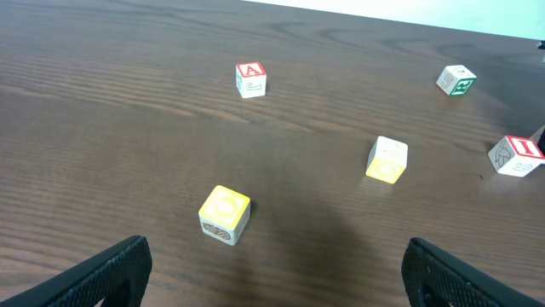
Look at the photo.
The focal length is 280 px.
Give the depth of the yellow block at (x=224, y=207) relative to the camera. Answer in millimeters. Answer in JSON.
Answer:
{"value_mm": 207}
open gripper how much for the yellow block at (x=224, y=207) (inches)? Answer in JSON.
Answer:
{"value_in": 1.1}
